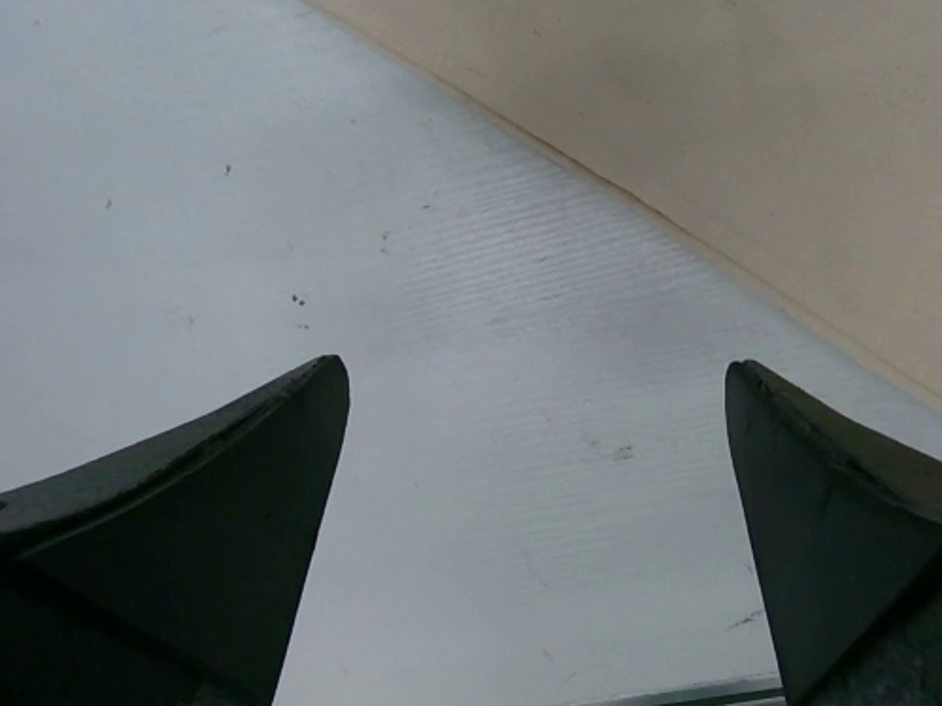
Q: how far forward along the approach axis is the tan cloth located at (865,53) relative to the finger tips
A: 115 millimeters
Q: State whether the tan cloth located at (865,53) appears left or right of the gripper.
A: right
